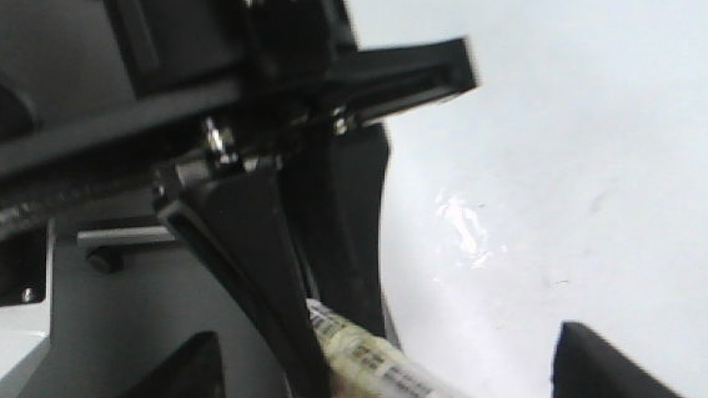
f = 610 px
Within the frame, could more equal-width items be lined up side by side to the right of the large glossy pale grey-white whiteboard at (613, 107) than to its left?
No

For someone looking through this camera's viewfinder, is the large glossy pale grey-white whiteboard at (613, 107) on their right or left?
Right

